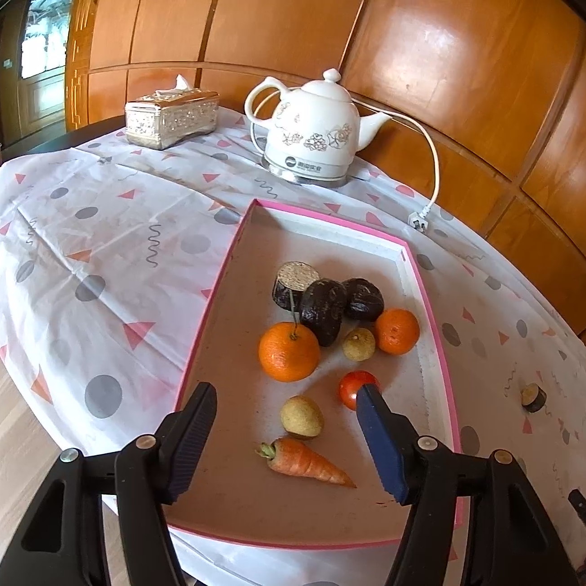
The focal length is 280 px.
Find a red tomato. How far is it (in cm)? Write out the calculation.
Location: (349, 385)
Opposite edges: (341, 400), (372, 374)
Span in the image = √((372 - 341)² + (400 - 374)²) = 40 px
Physical span ≈ 2.7 cm
Distance = focal length × physical span / span in the image = 280 × 2.7 / 40 = 18.9 cm
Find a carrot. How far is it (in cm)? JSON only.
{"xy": [288, 456], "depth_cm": 13.9}
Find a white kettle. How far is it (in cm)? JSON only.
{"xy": [316, 127], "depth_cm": 33.1}
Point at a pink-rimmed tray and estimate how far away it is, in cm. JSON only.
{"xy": [236, 499], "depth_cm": 13.3}
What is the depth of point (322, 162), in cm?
37.4
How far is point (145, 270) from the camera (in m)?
0.23
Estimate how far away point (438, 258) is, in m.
0.34
